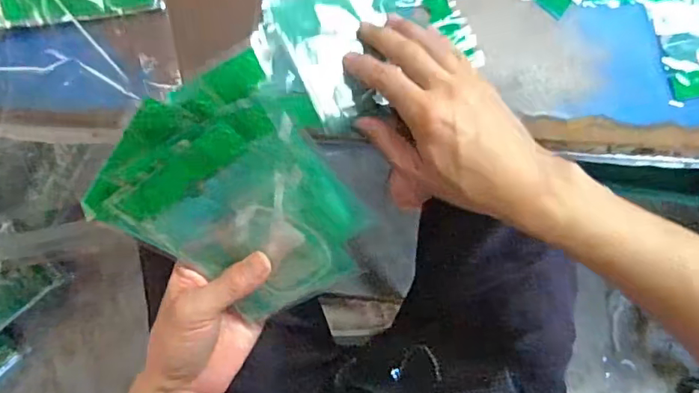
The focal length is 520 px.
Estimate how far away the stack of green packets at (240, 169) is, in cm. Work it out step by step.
Opposite edges: (129, 122), (353, 267)
Actual size ≈ 17.5 cm
Size in pixels = √((353 - 129)² + (267 - 122)²) = 267 px
Depth = focal length × actual size / size in pixels = 520 × 17.5 / 267 = 34.1 cm
